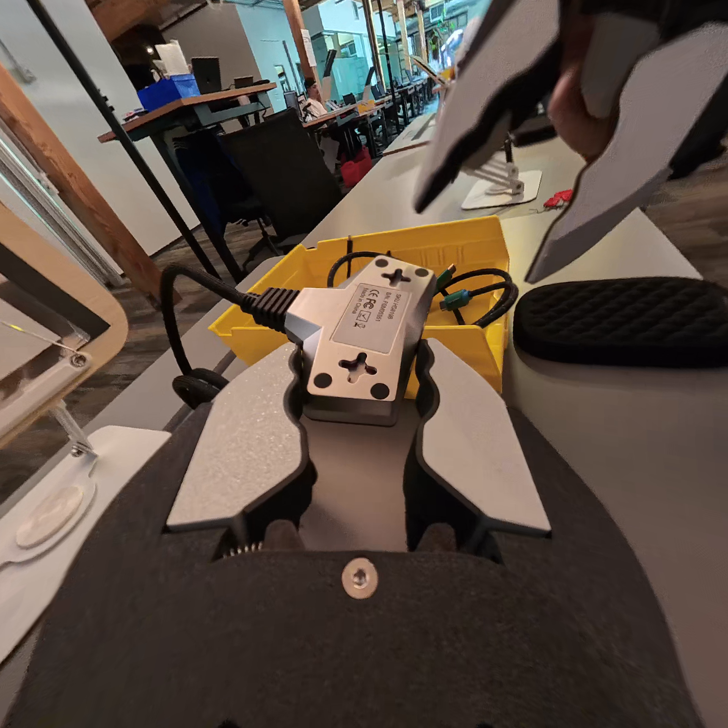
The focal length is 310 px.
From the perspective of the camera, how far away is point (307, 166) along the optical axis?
1391 millimetres

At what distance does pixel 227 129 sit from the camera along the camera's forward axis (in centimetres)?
420.3

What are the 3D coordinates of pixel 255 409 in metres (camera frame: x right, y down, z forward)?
(-0.031, 0.013, 0.088)

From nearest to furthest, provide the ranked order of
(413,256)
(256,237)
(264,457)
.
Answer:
(264,457) < (413,256) < (256,237)

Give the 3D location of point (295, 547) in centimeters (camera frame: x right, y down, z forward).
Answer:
(-1.3, 3.4, 5.6)

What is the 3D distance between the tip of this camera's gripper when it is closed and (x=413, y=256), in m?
0.30

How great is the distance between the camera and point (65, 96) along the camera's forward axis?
3.64m

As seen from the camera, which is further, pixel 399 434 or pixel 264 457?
pixel 399 434

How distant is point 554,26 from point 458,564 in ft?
0.62

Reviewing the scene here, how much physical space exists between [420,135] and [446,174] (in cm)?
202.7

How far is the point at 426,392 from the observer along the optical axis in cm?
10.0

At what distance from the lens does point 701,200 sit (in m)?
1.71

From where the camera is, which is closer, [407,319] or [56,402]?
[407,319]

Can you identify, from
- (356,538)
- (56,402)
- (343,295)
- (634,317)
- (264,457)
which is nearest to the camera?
(264,457)

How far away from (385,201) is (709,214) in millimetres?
1867

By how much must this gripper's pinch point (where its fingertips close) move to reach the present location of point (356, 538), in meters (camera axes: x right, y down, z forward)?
(-0.004, 0.141, 0.087)

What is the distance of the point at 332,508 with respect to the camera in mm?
254

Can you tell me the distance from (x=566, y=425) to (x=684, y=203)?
2.43 metres

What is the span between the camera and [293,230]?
4.344 ft

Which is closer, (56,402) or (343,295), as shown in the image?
(343,295)

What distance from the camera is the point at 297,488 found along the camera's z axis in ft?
0.23

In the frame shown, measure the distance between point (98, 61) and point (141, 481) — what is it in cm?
644.6

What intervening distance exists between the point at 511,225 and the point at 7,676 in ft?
2.60

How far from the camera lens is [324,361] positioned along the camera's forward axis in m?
0.12

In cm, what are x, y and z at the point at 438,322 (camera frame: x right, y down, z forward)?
(9.6, -5.3, 39.3)

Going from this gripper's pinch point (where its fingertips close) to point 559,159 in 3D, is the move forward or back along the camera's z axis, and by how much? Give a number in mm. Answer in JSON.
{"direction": "forward", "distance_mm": 706}

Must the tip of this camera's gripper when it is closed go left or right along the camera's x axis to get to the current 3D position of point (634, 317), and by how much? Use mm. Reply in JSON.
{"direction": "right", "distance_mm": 260}
